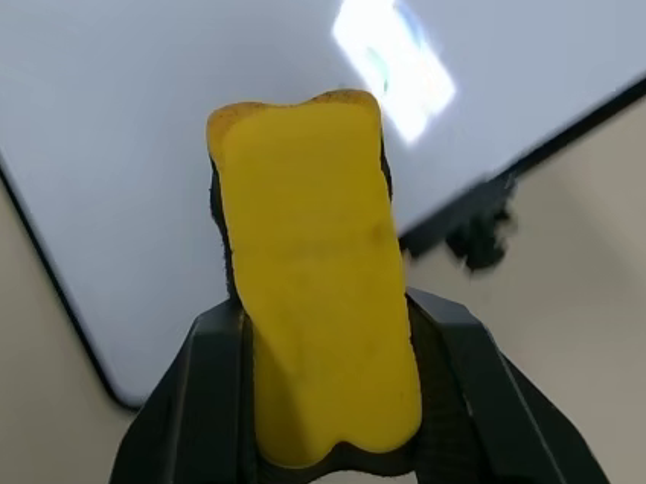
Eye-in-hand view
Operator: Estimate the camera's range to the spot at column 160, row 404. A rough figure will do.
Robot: 7 centimeters
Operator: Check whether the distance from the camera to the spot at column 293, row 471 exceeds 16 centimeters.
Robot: no
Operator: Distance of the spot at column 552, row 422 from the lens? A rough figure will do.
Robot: 7 centimeters
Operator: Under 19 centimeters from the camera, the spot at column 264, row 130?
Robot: yes
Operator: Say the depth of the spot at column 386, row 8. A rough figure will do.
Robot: 17 centimeters
